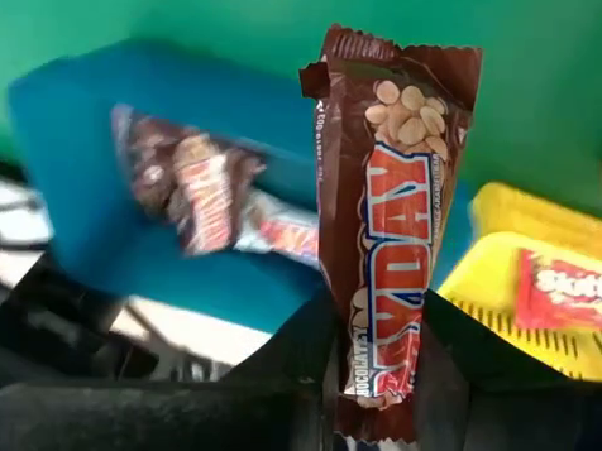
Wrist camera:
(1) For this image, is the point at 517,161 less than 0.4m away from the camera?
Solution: Yes
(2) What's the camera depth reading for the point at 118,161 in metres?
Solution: Roughly 0.225m
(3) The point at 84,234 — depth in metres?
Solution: Roughly 0.226m
